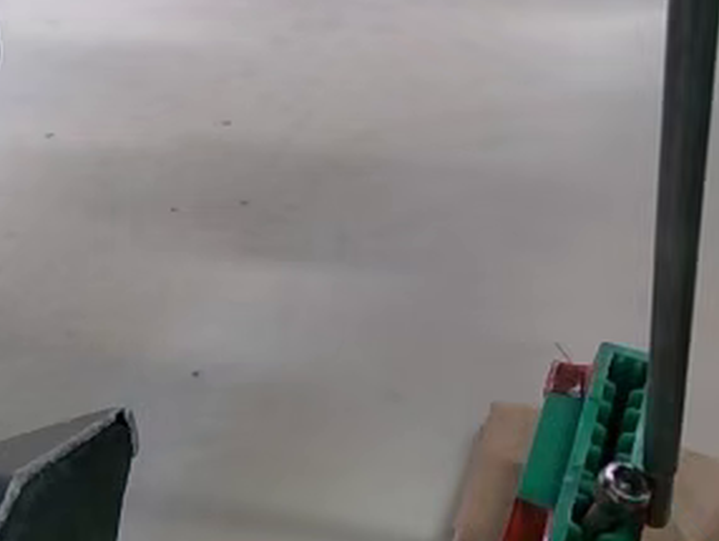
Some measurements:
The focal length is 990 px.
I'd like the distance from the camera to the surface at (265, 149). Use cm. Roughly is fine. 18 cm.
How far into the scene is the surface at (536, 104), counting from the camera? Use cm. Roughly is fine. 19 cm.
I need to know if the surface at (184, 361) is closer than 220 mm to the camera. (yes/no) Yes.
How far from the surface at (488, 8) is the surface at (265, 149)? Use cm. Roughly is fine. 8 cm.
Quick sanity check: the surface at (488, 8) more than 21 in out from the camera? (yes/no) No.
